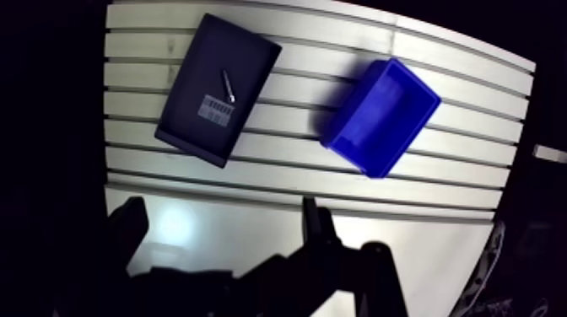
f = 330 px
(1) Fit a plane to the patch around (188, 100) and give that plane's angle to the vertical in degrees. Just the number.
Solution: 90
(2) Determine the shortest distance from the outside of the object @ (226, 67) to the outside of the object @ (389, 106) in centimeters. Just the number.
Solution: 11
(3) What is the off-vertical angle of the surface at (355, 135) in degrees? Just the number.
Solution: 88
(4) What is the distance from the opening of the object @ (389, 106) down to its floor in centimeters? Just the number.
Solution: 7
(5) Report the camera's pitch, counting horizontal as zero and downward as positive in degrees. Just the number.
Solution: 72
